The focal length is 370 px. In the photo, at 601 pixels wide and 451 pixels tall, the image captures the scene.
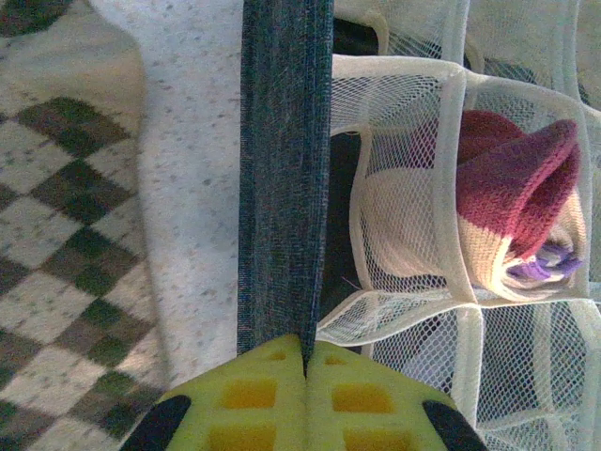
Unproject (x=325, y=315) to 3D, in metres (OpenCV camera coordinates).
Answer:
(0.012, 0.043, 0.175)

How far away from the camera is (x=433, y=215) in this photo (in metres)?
0.12

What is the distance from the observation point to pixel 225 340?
0.17 metres

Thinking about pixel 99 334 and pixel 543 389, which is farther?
pixel 543 389

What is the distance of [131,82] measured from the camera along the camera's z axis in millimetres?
150

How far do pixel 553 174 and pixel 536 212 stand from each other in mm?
12

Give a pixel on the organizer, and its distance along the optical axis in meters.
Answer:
(286, 169), 0.103 meters

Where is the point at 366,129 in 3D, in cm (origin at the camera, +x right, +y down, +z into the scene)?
(3.2, -4.6, 17.6)

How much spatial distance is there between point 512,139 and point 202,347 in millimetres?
149

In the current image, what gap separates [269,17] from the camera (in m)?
0.13

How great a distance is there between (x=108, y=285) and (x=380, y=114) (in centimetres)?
13.5

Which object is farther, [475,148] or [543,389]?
[543,389]

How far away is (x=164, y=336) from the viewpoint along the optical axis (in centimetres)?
16.0

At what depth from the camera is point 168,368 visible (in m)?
0.16

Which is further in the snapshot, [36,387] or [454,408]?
[36,387]

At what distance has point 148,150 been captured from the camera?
0.538ft

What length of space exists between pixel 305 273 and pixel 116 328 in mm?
98

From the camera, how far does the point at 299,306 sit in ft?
0.29
